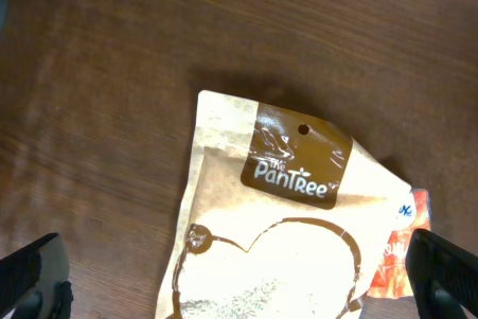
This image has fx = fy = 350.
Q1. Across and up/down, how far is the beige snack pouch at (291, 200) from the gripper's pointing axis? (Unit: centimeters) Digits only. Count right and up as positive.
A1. (3.8, -8.1)

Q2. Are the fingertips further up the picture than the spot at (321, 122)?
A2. no

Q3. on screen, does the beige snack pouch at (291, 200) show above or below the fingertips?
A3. above

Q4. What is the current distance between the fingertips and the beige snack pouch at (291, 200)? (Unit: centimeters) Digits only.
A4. 15.6

